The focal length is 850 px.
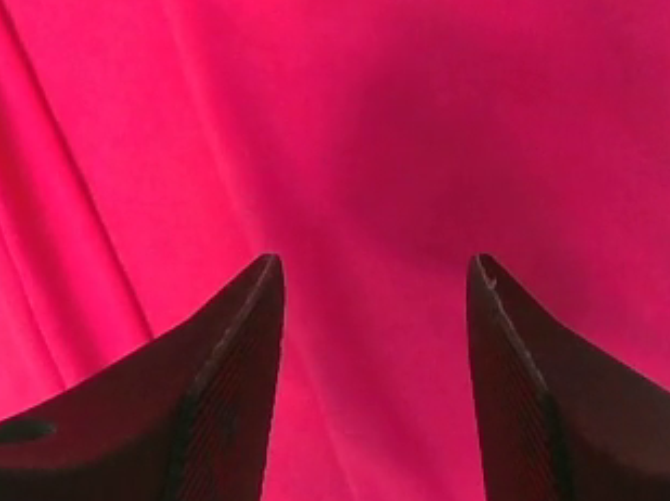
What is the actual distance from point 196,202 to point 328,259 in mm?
31

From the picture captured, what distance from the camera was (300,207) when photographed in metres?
0.177

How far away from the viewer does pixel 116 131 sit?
7.15 inches

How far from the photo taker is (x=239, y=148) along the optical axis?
0.174m

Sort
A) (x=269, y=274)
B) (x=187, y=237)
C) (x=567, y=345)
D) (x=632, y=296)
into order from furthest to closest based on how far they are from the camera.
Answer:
(x=187, y=237), (x=632, y=296), (x=269, y=274), (x=567, y=345)

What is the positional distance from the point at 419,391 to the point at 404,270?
31 mm

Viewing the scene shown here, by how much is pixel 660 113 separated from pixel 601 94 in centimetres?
1.0

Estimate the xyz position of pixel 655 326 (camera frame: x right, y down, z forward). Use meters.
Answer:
(0.062, 0.014, 0.162)

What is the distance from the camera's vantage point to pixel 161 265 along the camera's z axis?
0.196 m

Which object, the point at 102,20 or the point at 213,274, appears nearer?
the point at 102,20

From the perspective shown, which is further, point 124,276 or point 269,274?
point 124,276

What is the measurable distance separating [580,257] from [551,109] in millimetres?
30

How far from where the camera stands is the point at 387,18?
0.147 metres

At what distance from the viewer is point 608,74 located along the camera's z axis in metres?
0.140

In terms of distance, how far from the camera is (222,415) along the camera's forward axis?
0.095 m

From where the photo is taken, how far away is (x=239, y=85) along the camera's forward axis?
165 millimetres

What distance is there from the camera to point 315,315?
18.9 centimetres

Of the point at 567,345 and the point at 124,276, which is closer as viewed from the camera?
the point at 567,345

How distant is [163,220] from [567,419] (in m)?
0.127

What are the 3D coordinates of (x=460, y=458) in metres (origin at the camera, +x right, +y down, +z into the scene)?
(0.029, 0.047, 0.197)

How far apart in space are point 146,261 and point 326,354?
0.046 metres

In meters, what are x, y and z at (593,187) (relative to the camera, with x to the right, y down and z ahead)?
(0.047, -0.011, 0.153)

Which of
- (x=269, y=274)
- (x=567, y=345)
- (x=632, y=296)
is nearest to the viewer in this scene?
(x=567, y=345)
